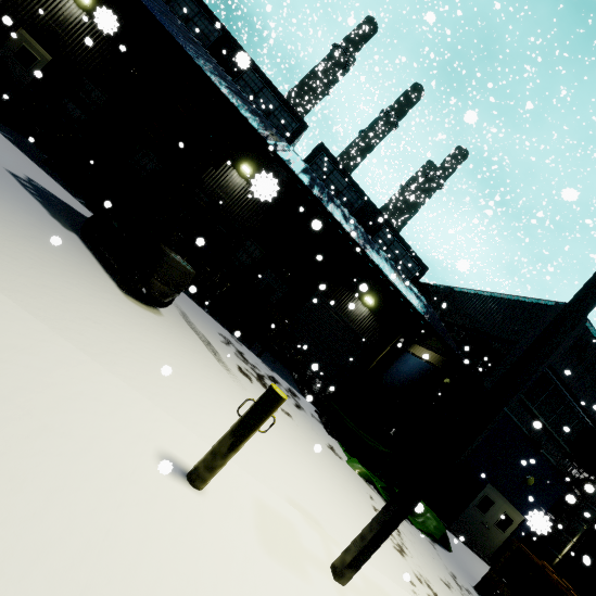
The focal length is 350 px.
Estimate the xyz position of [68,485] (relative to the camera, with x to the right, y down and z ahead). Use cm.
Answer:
(-146, 120, 223)

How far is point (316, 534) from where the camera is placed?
4219mm

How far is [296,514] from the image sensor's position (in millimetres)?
4295

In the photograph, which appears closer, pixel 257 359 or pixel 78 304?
pixel 78 304

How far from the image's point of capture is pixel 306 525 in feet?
13.8

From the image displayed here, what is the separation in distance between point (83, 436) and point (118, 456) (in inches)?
12.3

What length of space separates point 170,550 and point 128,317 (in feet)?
14.3

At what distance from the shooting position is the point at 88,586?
5.96 feet

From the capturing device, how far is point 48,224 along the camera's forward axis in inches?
271

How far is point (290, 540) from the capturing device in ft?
12.1

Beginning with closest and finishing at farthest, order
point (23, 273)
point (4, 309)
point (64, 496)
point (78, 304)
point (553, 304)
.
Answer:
point (64, 496) → point (4, 309) → point (23, 273) → point (78, 304) → point (553, 304)

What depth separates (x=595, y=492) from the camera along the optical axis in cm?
1421

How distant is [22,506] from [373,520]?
3375 millimetres

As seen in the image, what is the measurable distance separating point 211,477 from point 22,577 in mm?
1698

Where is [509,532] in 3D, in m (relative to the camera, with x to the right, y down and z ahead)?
(9.43, 10.43, 14.72)

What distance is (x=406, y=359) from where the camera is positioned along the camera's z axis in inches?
778

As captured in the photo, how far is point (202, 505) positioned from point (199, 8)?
2400cm

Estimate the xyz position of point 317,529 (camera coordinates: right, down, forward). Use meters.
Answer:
(0.26, 3.00, 4.39)

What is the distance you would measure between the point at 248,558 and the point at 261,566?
16cm

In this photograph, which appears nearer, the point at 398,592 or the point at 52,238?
the point at 398,592

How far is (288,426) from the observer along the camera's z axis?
809 centimetres

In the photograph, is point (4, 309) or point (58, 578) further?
point (4, 309)

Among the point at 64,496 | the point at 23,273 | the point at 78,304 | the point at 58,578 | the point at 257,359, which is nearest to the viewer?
the point at 58,578
